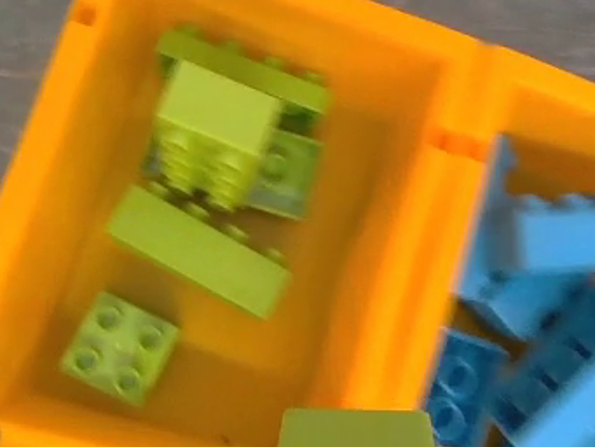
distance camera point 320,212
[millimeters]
It's roughly 277 mm from the lens.
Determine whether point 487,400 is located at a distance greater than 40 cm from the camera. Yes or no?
no
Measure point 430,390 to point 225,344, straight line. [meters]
Roughly 0.080 m in a straight line.
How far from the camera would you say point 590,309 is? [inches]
About 9.5 in from the camera.
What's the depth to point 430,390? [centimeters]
Point 430,390 sits about 25.6 cm away.
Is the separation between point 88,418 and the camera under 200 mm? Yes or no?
no
